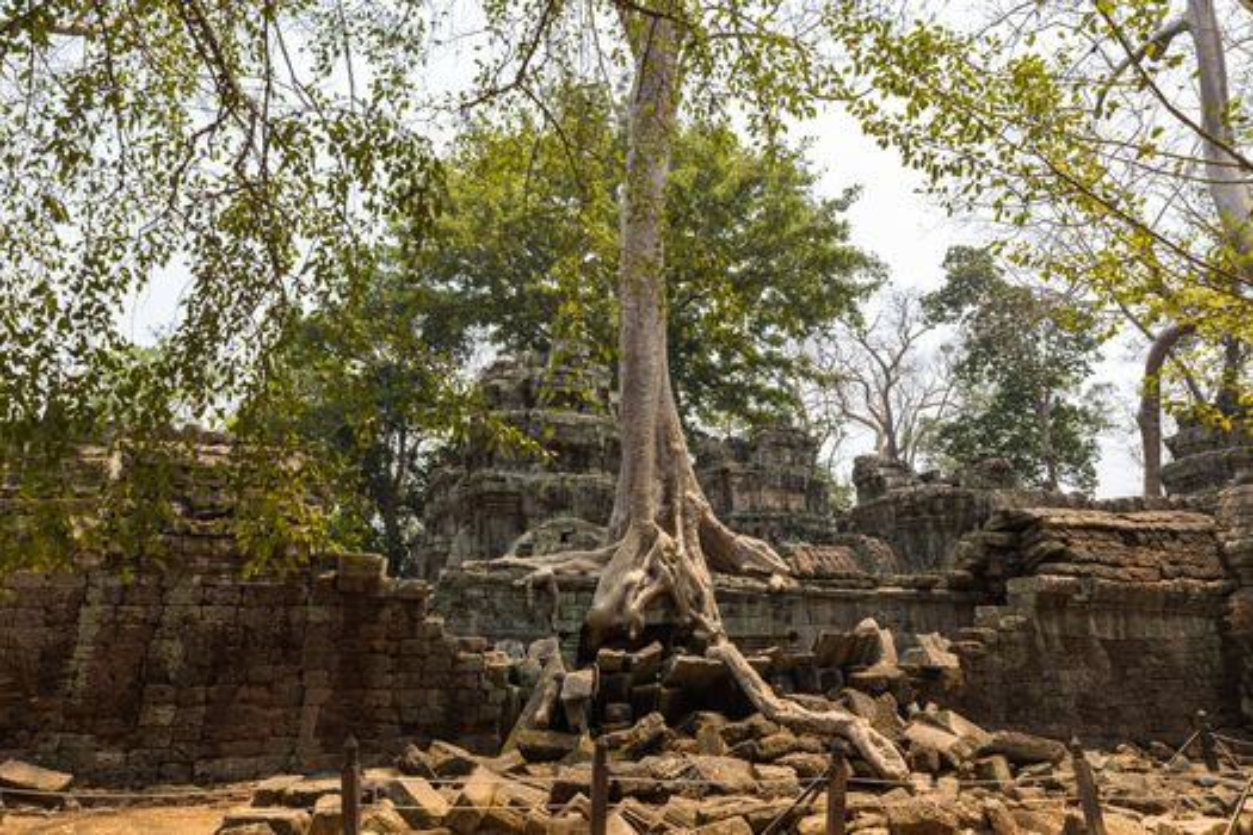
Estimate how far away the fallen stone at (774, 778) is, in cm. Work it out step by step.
Edge pixels: (755, 780), (800, 780)
Actual size ≈ 31.3 cm
Size in pixels = 800 - 755 = 45 px
Focal length ≈ 960 px
Depth = focal length * actual size / size in pixels = 960 * 31.3 / 45 = 667.7 cm
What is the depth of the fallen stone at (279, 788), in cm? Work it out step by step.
Edge pixels: (251, 804), (302, 777)
Actual size ≈ 38.6 cm
Size in pixels = sqrt((302 - 251)^2 + (804 - 777)^2) = 58 px
Depth = focal length * actual size / size in pixels = 960 * 38.6 / 58 = 638.9 cm
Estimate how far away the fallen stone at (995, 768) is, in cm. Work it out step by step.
Edge pixels: (973, 771), (1012, 771)
Actual size ≈ 30.2 cm
Size in pixels = 1012 - 973 = 39 px
Depth = focal length * actual size / size in pixels = 960 * 30.2 / 39 = 743.4 cm
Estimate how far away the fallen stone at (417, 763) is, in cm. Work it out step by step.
Edge pixels: (400, 751), (434, 777)
Actual size ≈ 32.0 cm
Size in pixels = sqrt((434 - 400)^2 + (777 - 751)^2) = 43 px
Depth = focal length * actual size / size in pixels = 960 * 32.0 / 43 = 714.4 cm
